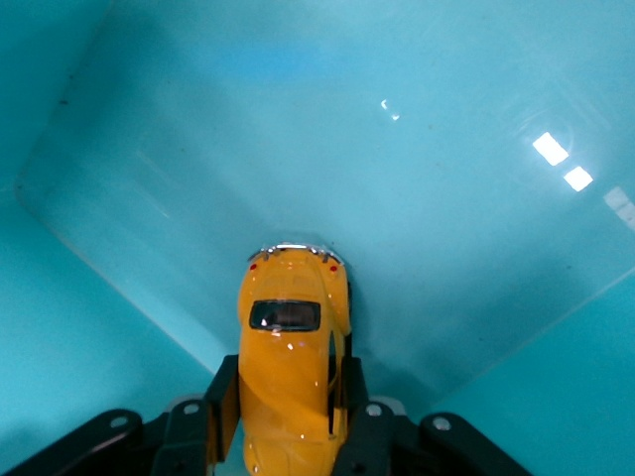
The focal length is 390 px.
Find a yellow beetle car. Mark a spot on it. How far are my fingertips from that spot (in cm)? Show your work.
Where the fingertips would meet: pixel (294, 379), depth ≈ 16.4 cm
Yellow beetle car: pixel (294, 317), depth ≈ 13.9 cm
Ahead = object depth − fingertip depth = 13.9 − 16.4 = -2.5 cm
Right of the fingertips ≈ 0.2 cm
Down from the fingertips ≈ -3.1 cm
Straight-line distance = √(ahead² + right² + down²) = √((-2.5)² + 0.2² + (-3.1)²) = 4.0 cm
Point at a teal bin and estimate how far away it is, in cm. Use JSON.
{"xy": [444, 143], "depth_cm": 14.5}
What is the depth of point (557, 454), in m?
0.117
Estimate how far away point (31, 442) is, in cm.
12.8
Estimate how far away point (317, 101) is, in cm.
14.8
